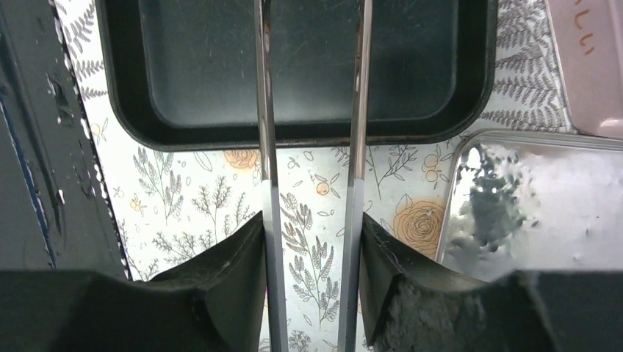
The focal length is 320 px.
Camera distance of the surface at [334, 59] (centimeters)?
21.2 centimeters.

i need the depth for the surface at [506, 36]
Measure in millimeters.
200 millimeters.

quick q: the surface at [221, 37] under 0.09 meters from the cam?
No.

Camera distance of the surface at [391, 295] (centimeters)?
7.3 centimeters.

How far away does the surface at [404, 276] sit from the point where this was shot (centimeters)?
7.1 centimeters.

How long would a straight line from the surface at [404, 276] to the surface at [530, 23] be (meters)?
0.209 meters.

